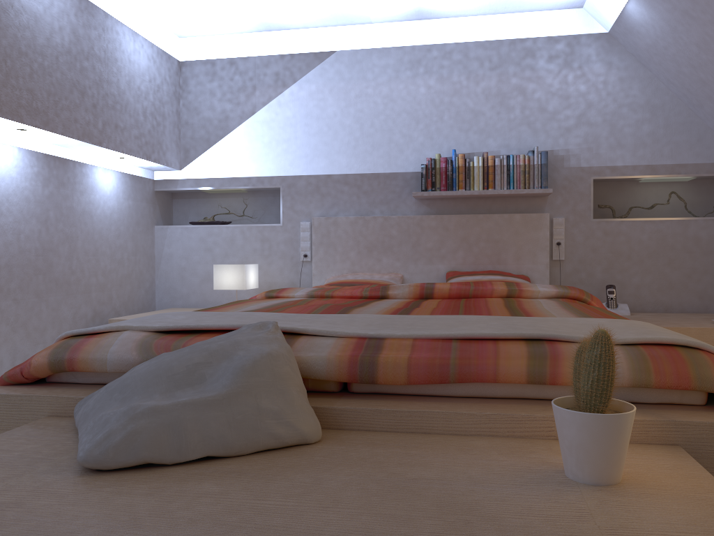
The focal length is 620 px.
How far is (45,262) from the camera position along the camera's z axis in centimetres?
356

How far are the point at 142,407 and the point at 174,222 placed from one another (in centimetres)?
404

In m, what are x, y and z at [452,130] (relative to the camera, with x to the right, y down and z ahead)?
(0.67, -0.97, 4.36)

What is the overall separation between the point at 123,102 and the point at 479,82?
2.39 meters

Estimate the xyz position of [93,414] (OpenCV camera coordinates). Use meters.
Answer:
(-0.57, 0.32, 1.33)

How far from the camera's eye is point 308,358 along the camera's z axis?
60.7 inches

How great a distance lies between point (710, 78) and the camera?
358 cm

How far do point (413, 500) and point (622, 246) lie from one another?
3617 millimetres

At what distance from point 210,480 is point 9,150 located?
286cm

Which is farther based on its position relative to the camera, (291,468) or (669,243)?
(669,243)

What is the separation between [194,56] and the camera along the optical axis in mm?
4703

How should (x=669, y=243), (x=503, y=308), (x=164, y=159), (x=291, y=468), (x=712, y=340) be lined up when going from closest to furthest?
(x=291, y=468) → (x=503, y=308) → (x=712, y=340) → (x=669, y=243) → (x=164, y=159)

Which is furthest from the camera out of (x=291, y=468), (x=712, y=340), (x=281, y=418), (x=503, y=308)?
(x=712, y=340)

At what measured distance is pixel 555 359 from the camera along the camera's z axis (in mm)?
1454

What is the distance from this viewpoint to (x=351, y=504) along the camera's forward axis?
101 centimetres

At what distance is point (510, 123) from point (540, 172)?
456mm

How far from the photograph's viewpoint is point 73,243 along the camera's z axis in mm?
3807

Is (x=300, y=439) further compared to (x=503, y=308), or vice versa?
(x=503, y=308)

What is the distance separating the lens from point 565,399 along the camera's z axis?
1.19m

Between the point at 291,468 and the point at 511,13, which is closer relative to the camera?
the point at 291,468

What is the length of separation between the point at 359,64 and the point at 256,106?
828 millimetres

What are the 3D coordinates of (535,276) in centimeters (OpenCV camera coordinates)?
(120, 6, 418)

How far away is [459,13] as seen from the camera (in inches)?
168
